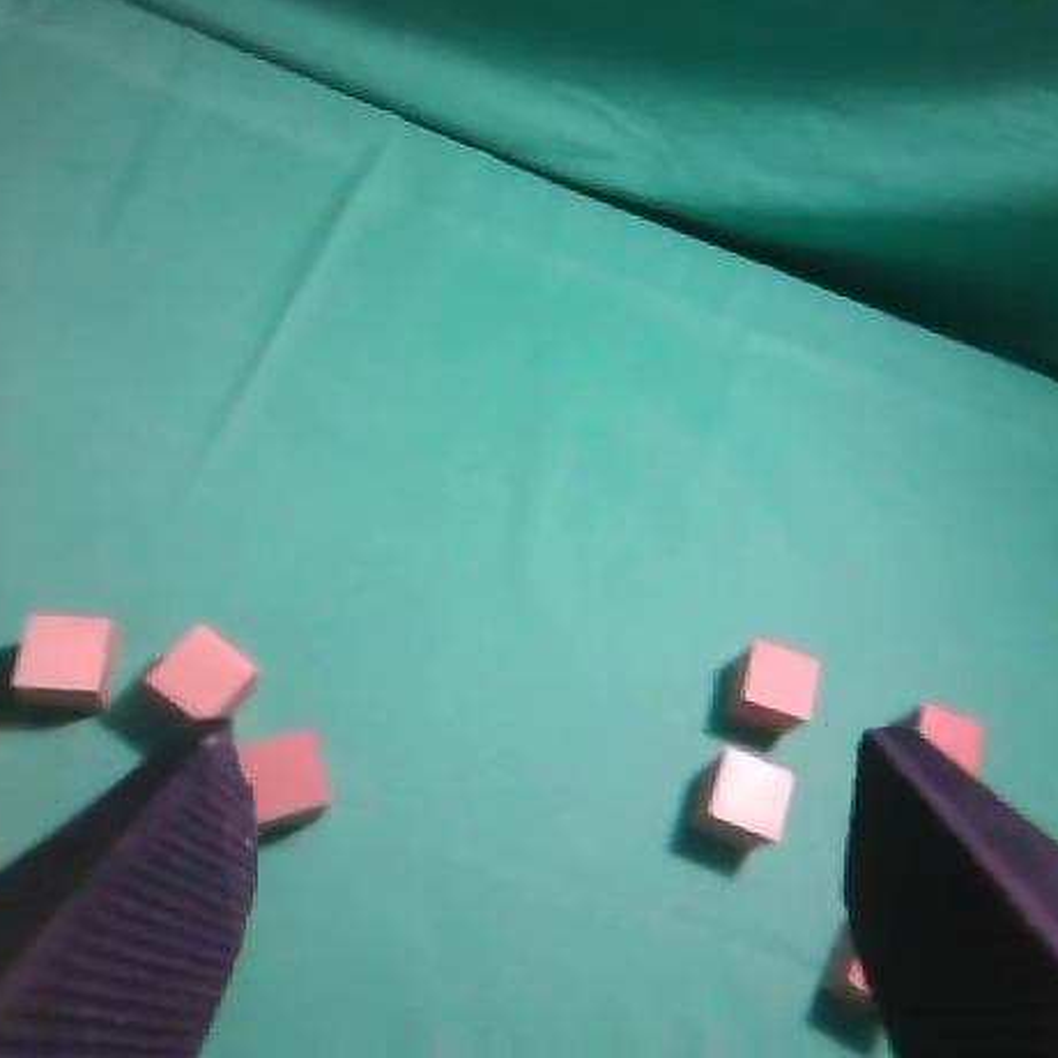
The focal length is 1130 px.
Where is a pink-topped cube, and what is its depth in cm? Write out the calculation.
Pixel: (208, 677)
Edges: (172, 648), (237, 706)
Apparent size = √((237 - 172)² + (706 - 648)²) = 87 px
Physical size ≈ 3.4 cm
Depth = focal length × physical size / apparent size = 1130 × 3.4 / 87 = 44.2 cm
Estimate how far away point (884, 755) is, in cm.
10.8
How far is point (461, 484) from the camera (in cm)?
53.7
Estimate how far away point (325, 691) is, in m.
0.476
